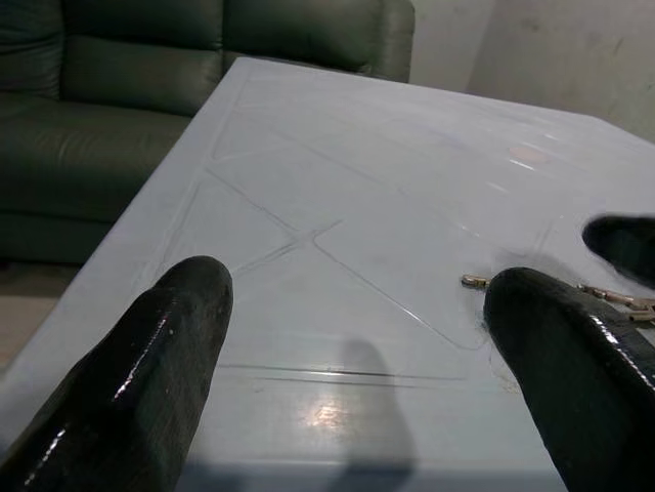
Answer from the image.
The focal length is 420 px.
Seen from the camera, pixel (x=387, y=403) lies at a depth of 15.0 centimeters.
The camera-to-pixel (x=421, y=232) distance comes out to 27.3 centimeters.
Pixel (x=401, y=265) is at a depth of 23.2 centimeters.
